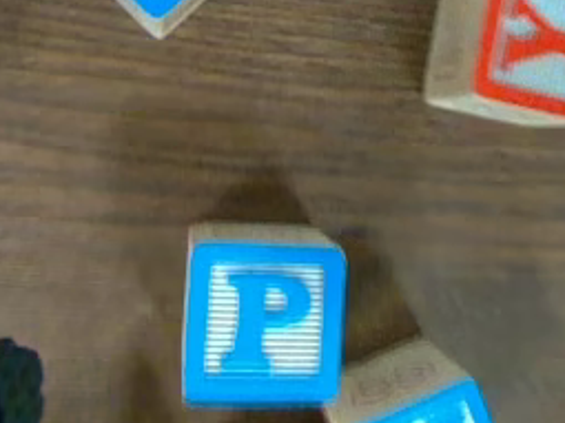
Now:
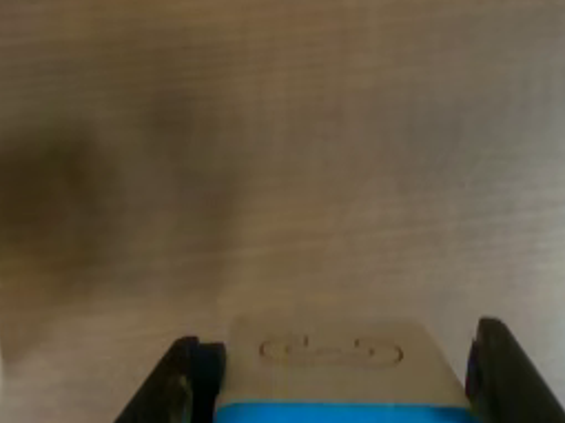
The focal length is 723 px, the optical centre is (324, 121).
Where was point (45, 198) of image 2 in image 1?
out of view
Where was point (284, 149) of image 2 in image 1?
out of view
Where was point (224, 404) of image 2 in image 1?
on the gripper
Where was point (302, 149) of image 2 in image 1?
out of view
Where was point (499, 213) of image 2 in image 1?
out of view
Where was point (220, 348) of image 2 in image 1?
on the gripper
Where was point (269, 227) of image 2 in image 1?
out of view
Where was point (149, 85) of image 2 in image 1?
out of view
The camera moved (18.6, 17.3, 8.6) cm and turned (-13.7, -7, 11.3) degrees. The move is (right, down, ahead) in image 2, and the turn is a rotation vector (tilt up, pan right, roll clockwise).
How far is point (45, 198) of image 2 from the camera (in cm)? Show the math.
Match in image 1: out of view, so can't triangulate
Depth ≈ 13.7 cm
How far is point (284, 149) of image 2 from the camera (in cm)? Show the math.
Match in image 1: out of view, so can't triangulate
Depth ≈ 13.9 cm
